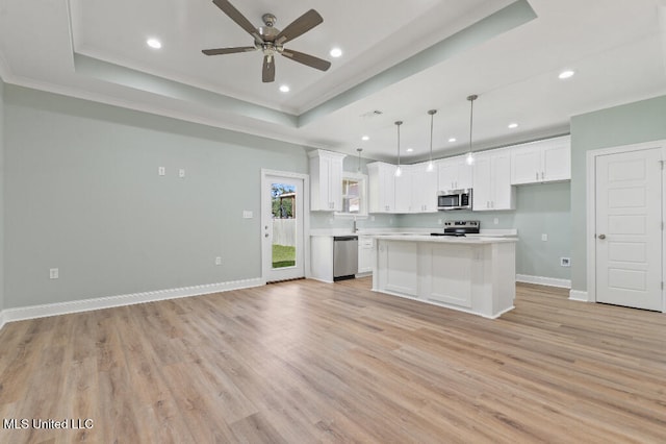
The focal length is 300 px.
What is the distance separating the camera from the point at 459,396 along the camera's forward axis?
6.42 ft

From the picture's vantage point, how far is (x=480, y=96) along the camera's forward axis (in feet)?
13.1

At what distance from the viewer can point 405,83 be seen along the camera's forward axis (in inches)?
141

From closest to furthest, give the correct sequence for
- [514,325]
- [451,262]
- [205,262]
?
[514,325]
[451,262]
[205,262]

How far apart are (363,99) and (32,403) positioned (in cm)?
424

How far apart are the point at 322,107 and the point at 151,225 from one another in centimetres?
314

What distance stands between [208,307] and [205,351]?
1.49 metres

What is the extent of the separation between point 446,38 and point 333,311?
3.34 meters

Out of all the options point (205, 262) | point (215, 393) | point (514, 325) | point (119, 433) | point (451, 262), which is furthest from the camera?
point (205, 262)

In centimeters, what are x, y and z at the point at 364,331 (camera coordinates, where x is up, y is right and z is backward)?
(-115, 33, -312)

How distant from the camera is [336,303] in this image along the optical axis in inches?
166

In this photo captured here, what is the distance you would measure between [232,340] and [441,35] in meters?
3.71

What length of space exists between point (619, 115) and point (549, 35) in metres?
2.49

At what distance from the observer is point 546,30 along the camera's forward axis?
102 inches

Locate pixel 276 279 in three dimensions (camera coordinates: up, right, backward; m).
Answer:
(-1.12, -1.10, -5.77)

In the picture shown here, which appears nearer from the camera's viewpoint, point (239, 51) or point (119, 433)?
point (119, 433)

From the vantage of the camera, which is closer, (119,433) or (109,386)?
(119,433)

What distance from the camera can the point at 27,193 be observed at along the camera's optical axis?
3.56 metres

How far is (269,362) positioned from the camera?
8.07ft

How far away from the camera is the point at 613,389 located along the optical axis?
205 centimetres

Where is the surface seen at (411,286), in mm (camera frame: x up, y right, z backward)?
(-954, 1171, -4441)

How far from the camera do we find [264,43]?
279 cm
